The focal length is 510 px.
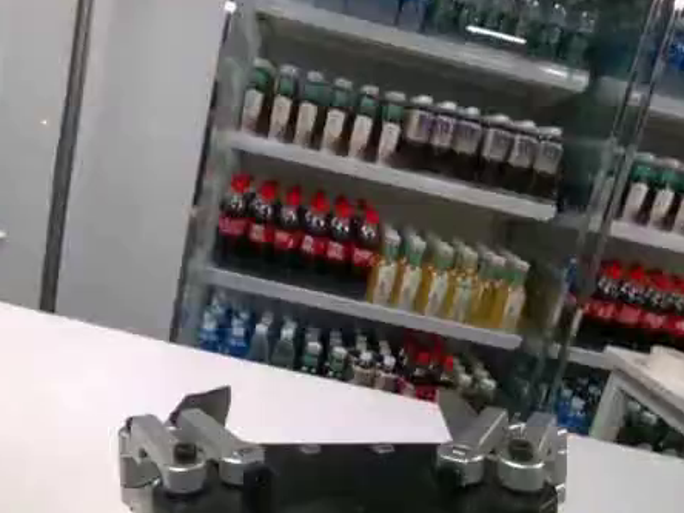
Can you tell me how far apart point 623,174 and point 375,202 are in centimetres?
69.6

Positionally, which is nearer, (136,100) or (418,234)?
(418,234)

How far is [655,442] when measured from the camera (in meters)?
1.481

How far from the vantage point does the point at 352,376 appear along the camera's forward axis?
55.36 inches

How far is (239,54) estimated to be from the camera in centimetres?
130.0

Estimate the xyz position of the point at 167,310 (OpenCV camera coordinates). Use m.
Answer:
(-0.689, 0.212, 1.951)

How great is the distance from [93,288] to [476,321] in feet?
4.734

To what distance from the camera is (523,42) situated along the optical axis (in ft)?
4.589

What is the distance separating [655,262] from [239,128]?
4.493 ft

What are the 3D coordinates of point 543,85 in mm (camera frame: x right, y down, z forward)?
(536, -458, 1415)

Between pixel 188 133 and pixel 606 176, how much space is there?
1.358m

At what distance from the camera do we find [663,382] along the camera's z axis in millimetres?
1088

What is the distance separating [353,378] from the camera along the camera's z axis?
4.593ft

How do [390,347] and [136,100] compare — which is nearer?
[390,347]

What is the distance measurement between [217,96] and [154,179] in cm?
79.7

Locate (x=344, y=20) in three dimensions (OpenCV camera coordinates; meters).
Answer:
(0.003, -0.605, 1.328)

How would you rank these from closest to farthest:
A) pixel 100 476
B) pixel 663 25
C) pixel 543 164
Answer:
pixel 100 476, pixel 663 25, pixel 543 164

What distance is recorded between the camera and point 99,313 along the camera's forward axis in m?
1.948

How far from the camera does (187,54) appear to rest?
5.972ft

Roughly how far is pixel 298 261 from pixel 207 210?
0.920ft

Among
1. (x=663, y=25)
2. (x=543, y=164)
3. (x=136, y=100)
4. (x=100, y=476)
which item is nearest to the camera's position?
(x=100, y=476)

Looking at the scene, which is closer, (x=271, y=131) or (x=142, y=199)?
(x=271, y=131)

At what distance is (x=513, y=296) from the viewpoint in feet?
4.674
